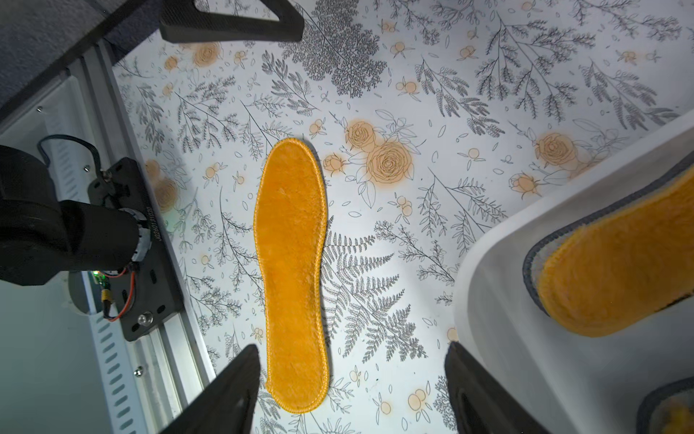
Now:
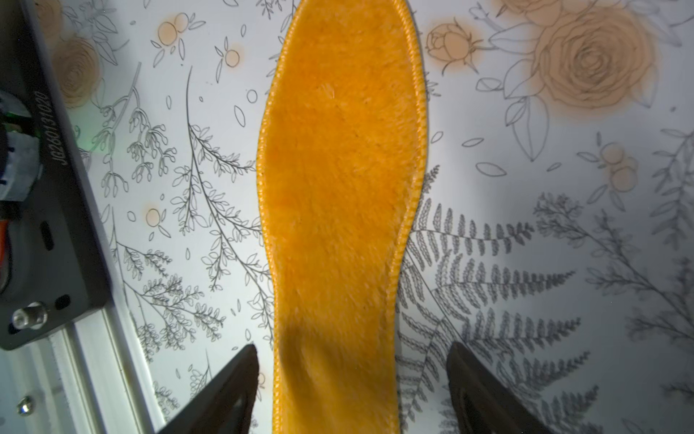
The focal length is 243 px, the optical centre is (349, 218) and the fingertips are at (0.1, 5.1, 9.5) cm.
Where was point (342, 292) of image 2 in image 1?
[293, 278]
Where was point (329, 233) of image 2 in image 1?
[285, 252]
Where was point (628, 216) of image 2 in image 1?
[411, 226]
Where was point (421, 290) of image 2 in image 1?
[331, 273]
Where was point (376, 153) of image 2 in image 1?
[303, 214]
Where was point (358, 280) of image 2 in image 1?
[299, 271]
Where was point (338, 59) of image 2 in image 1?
[285, 177]
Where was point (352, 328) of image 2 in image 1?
[298, 294]
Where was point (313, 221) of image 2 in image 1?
[278, 248]
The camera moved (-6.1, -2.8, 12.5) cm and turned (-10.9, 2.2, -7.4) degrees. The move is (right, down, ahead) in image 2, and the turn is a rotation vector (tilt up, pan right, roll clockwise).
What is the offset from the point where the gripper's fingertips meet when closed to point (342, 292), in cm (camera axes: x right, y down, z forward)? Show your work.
In image 1: (293, 278)
Lens distortion: small
Without the rotation = (293, 278) rotated by (10.9, -2.2, 7.4) degrees = (280, 223)
Parallax in y = 223 − 292 = -69 px
Pixels from centre = 223 − 218 = 5 px
Depth = (focal length × move down − pixels from centre × move ahead) ÷ parallax = (243 × (-2.8) − 5 × 12.5) ÷ (-69) = (-680.4 − 62.5) ÷ (-69) = -742.9 ÷ (-69) = 10.8 cm
Right of the camera ≈ -0.3 cm
Down from the camera ≈ 3.0 cm
From the fingertips = (right, down, depth) − fingertips = (-0.3, 3.0, 10.8) − (0.1, 5.1, 9.5) = (-0.4, -2.1, 1.3) cm
Between the fingers? no
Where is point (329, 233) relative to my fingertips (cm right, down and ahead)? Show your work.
In image 1: (285, 252)
Lens distortion: small
Without the rotation = (285, 252) rotated by (10.9, -2.2, 7.4) degrees = (274, 197)
Parallax in x = 274 − 329 = -55 px
Pixels from centre = 274 − 349 = -75 px
Depth = (focal length × move right − pixels from centre × move ahead) ÷ parallax = (243 × (-6.1) − (-75) × 12.5) ÷ (-55) = (-1482.3 − (-937.5)) ÷ (-55) = -544.8 ÷ (-55) = 9.9 cm
Right of the camera = (x − centre x) × depth ÷ focal length = (329 − 349) × 9.9 ÷ 243 = -0.8 cm
Down from the camera = (y − centre y) × depth ÷ focal length = (233 − 218) × 9.9 ÷ 243 = 0.6 cm
From the fingertips = (right, down, depth) − fingertips = (-0.8, 0.6, 9.9) − (0.1, 5.1, 9.5) = (-0.9, -4.5, 0.4) cm
Between the fingers? no
